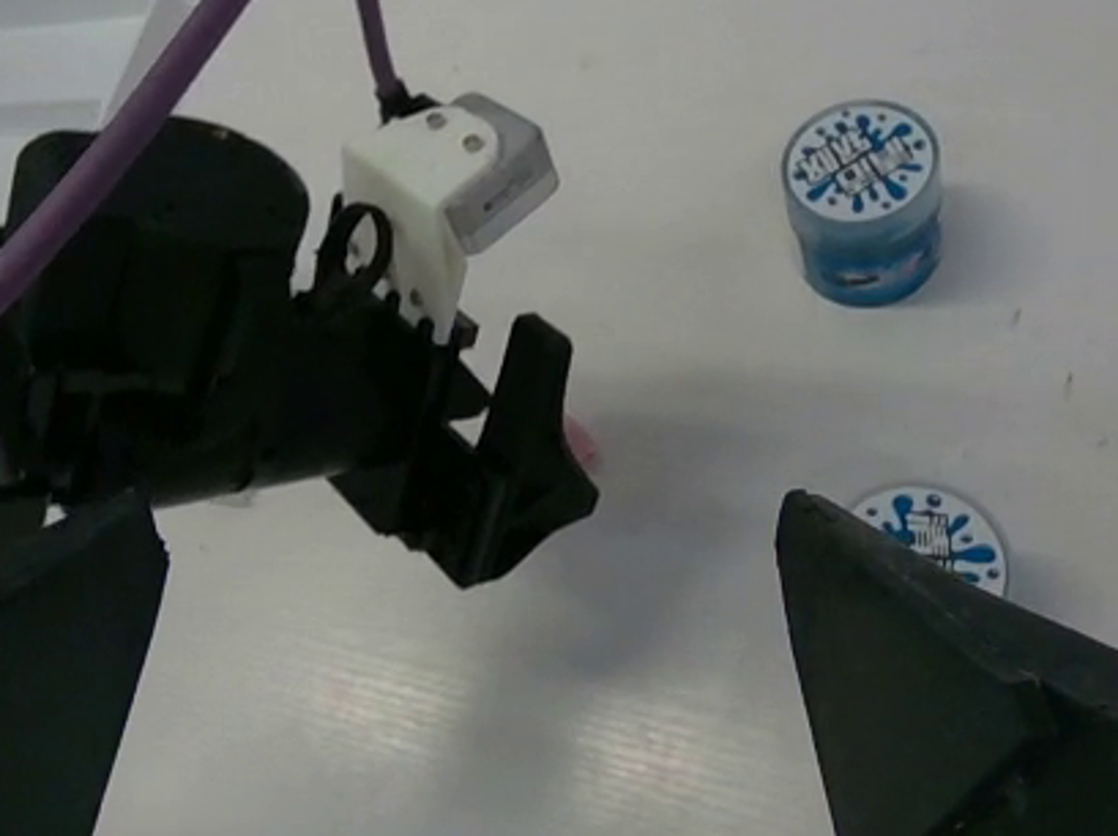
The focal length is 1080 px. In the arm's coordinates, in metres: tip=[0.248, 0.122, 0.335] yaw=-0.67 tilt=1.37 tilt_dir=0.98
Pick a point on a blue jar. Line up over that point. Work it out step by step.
Blue jar: pixel (862, 184)
Going straight down, the gripper lands at: (793, 791)
Gap right in the picture ≈ 0.064 m
Gap up in the picture ≈ 0.224 m
Picture right, in the arm's axes = (cos(yaw), sin(yaw)) = (cos(-0.67), sin(-0.67)) = (0.784, -0.621)
Picture up, in the arm's axes = (-sin(yaw), cos(yaw)) = (0.621, 0.784)
Move = gap right × picture right + gap up × picture up = 0.064 × (0.784, -0.621) + 0.224 × (0.621, 0.784) = (0.189, 0.136) m
New position = tip + move = (0.248, 0.122) + (0.189, 0.136) = (0.437, 0.258) m
Length of the move = √(0.189² + 0.136²) = 0.233 m
Lined up already (within 0.02 m)? 0.233 ≥ 0.02, so no
